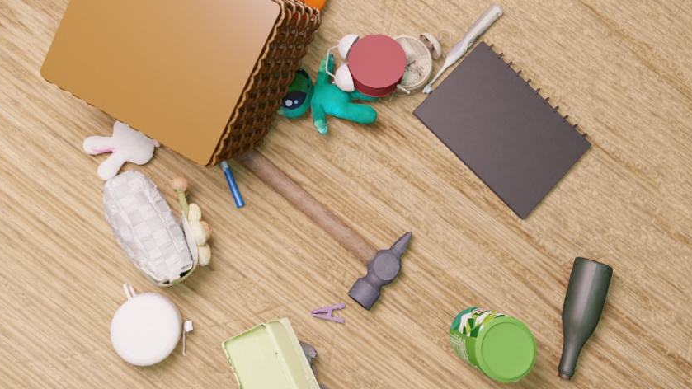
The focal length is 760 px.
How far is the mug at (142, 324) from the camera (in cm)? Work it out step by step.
Edge pixels: (158, 293), (134, 365)
Actual span parallel to the image plane ≈ 10.5 cm
Apparent span = √((158 - 134)² + (365 - 293)²) = 76 px
Depth = focal length · actual span / apparent span = 760 · 10.5 / 76 = 105.0 cm
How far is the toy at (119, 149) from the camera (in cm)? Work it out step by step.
Edge pixels: (99, 177), (160, 144)
Actual span parallel to the image plane ≈ 10.1 cm
Apparent span = √((160 - 99)² + (177 - 144)²) = 69 px
Depth = focal length · actual span / apparent span = 760 · 10.1 / 69 = 111.2 cm
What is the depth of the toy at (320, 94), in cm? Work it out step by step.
Edge pixels: (293, 78), (376, 118)
Actual span parallel to the image plane ≈ 13.6 cm
Apparent span = √((376 - 293)² + (118 - 78)²) = 92 px
Depth = focal length · actual span / apparent span = 760 · 13.6 / 92 = 112.3 cm
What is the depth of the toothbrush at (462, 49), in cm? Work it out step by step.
Edge pixels: (500, 6), (422, 90)
Actual span parallel to the image plane ≈ 17.7 cm
Apparent span = √((500 - 422)² + (90 - 6)²) = 115 px
Depth = focal length · actual span / apparent span = 760 · 17.7 / 115 = 117.0 cm
